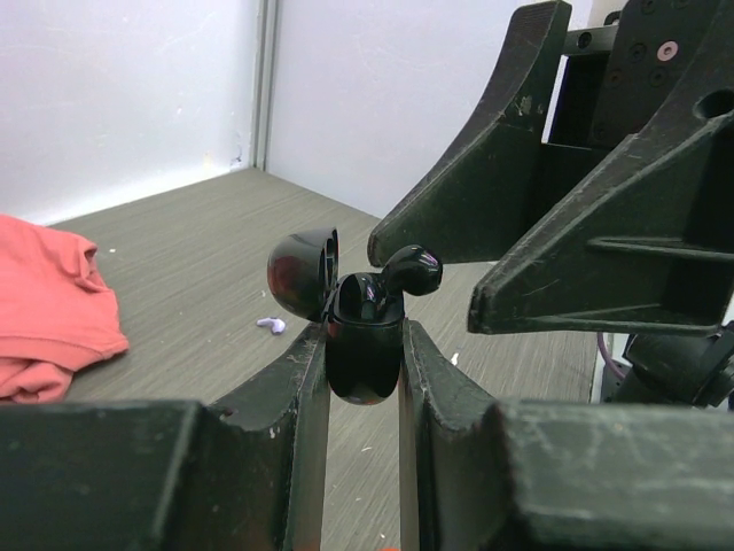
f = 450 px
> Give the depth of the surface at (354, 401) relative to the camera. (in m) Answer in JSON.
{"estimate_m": 0.122}
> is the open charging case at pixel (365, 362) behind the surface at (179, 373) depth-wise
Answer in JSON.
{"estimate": false}
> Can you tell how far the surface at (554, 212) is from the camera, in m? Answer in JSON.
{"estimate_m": 0.114}
